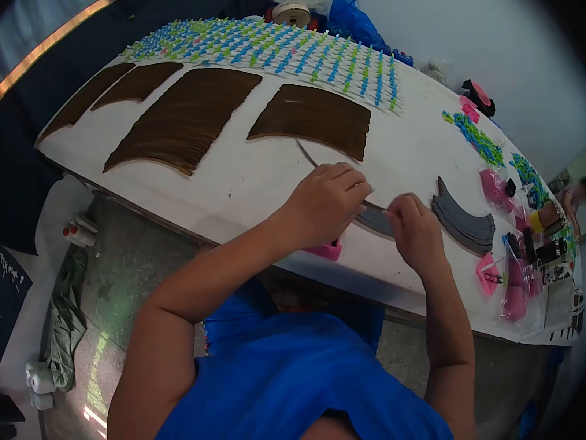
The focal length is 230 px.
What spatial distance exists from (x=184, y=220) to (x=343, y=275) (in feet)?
1.22

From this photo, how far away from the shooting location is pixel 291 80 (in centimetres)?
65.3

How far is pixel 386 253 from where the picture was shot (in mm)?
459

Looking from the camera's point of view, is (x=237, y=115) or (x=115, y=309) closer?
(x=237, y=115)

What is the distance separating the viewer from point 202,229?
475 millimetres

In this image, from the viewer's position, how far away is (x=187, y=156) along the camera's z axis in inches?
18.78

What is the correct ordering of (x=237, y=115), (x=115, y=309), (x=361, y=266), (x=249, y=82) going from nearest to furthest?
1. (x=361, y=266)
2. (x=237, y=115)
3. (x=249, y=82)
4. (x=115, y=309)

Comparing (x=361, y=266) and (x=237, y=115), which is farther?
(x=237, y=115)

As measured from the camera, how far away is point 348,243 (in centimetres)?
46.1

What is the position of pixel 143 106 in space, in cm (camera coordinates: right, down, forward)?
(-49.9, -39.2, 56.2)

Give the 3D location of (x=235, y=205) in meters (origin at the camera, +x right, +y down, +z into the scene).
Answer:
(-0.120, -0.030, 0.464)

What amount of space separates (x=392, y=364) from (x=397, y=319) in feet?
1.29

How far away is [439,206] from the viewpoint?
1.672 ft

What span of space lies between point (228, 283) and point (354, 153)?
1.434ft

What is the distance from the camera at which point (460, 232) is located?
1.571 feet

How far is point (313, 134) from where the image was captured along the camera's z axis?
0.54m

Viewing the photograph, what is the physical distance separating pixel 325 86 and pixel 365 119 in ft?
0.62

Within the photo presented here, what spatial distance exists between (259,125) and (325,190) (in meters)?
0.35

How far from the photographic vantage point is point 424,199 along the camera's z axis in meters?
0.54

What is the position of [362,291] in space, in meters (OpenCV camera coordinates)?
(0.157, 0.158, 0.467)

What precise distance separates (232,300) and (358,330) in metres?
0.54

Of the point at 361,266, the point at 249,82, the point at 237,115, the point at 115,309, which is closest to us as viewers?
the point at 361,266
